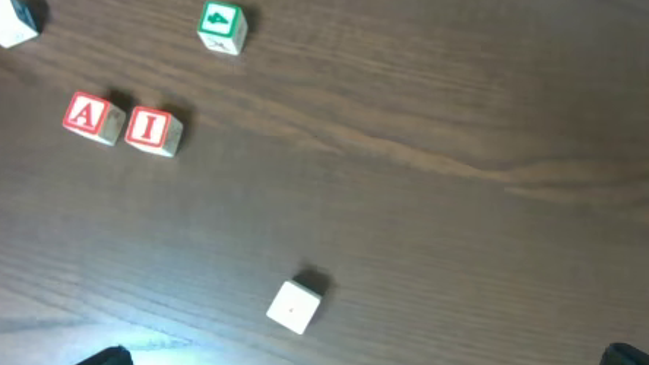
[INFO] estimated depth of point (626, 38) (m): 0.41
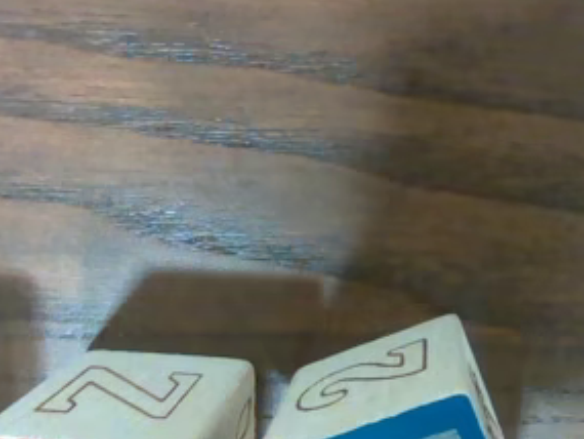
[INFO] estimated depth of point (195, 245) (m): 0.11
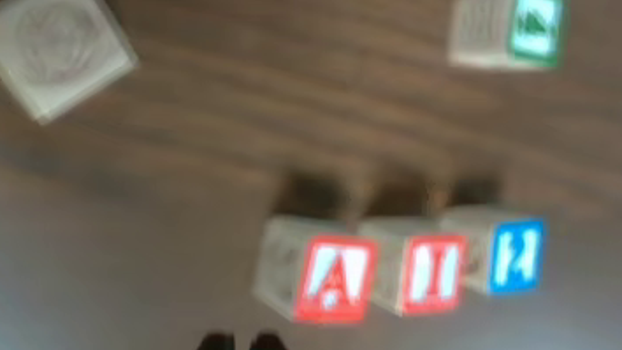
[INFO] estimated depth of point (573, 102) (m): 0.31
